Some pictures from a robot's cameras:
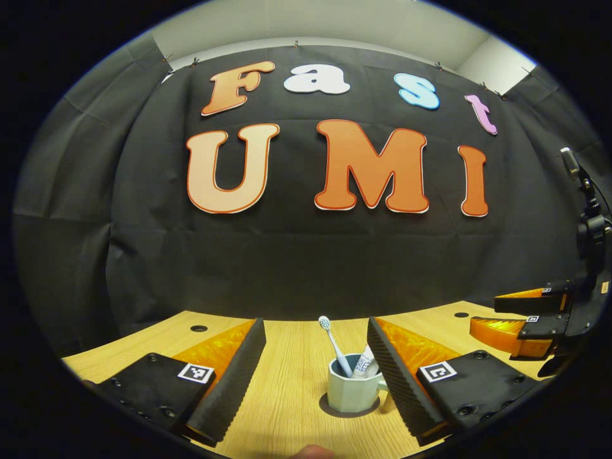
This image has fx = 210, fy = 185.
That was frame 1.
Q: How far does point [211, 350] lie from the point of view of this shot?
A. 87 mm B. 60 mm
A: A
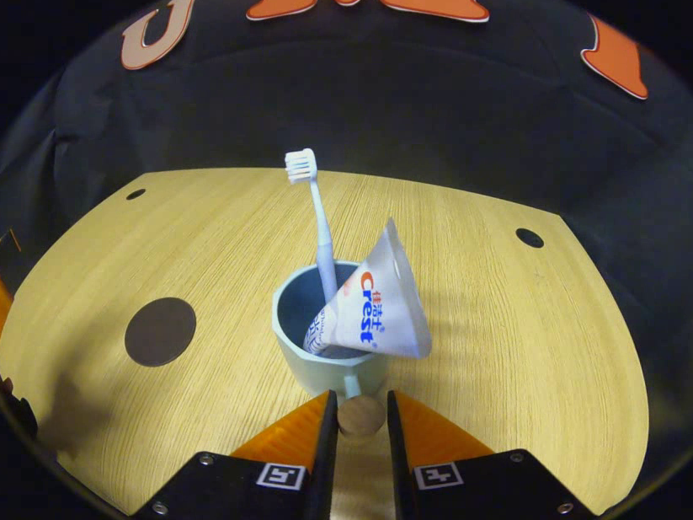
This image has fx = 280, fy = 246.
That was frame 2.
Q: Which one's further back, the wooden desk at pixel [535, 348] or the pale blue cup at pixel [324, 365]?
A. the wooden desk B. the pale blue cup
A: A
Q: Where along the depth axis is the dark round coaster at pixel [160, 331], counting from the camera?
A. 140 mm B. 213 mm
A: B
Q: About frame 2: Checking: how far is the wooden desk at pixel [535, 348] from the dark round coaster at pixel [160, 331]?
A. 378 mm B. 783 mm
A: A
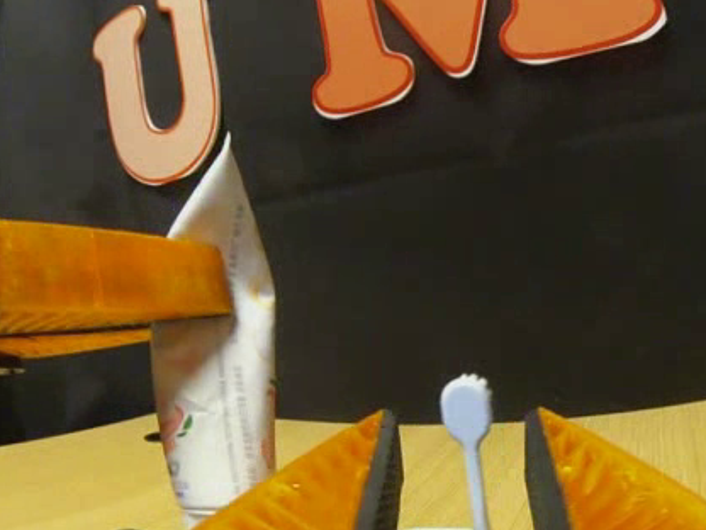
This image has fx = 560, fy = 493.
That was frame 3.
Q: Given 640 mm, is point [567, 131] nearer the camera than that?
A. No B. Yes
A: B
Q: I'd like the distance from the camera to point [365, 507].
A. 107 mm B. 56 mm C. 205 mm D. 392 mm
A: A
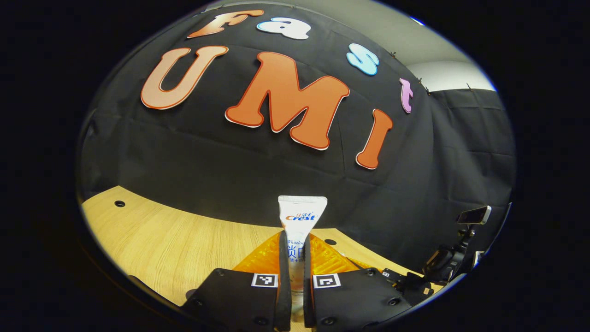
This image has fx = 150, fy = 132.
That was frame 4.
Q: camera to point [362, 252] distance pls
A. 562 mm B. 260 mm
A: A
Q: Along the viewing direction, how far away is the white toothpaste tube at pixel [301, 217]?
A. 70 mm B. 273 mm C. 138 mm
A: C
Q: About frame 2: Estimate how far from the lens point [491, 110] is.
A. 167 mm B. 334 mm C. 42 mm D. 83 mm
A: B
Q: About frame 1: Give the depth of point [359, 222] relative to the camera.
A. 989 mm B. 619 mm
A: B
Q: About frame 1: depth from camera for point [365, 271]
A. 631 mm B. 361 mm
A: A
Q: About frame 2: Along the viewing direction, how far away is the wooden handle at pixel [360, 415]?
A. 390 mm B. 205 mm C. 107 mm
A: C
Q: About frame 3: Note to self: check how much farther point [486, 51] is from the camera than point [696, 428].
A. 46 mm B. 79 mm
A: B
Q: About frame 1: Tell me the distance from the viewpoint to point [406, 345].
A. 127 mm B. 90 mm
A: B
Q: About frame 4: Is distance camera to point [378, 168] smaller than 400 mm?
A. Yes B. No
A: B
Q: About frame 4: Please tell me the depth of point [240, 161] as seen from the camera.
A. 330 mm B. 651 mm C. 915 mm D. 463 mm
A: D
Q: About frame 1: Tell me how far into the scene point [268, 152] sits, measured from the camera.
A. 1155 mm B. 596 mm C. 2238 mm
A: B
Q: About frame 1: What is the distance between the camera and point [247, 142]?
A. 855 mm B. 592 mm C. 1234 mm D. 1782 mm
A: B
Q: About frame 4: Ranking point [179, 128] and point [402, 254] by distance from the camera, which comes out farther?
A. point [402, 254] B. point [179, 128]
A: A
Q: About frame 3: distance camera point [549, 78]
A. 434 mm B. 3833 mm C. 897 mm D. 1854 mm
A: A
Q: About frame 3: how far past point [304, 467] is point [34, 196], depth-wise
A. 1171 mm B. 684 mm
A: B
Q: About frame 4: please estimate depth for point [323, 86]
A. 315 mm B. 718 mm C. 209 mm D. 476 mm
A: D
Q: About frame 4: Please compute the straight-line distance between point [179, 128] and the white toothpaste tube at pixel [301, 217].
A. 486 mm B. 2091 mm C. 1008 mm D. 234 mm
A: A
